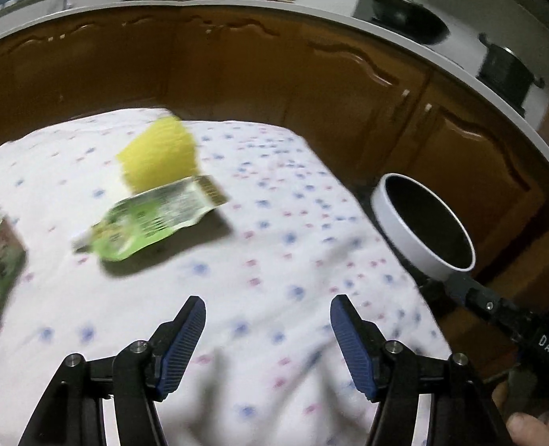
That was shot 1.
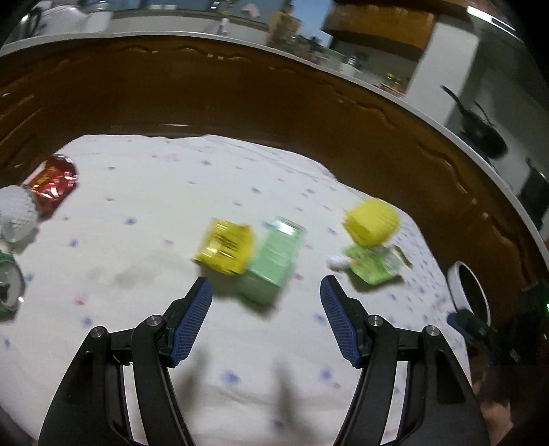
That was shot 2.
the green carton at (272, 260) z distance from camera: 19 cm
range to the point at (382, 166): 90 cm
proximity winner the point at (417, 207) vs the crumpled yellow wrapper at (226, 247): The crumpled yellow wrapper at (226, 247)
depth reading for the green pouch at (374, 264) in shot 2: 27 cm
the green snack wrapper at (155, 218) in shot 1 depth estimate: 19 cm
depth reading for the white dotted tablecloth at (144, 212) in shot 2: 24 cm
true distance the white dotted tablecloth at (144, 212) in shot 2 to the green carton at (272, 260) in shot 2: 17 cm
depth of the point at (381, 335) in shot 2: 6 cm
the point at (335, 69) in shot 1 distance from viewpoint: 64 cm
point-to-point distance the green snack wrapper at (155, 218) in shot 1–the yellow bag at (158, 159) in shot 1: 5 cm
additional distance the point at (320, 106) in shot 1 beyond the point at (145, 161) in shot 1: 54 cm
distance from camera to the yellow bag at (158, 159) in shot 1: 20 cm
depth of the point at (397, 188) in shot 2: 84 cm
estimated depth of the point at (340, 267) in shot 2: 28 cm
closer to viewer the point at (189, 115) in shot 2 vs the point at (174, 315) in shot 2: The point at (174, 315) in shot 2
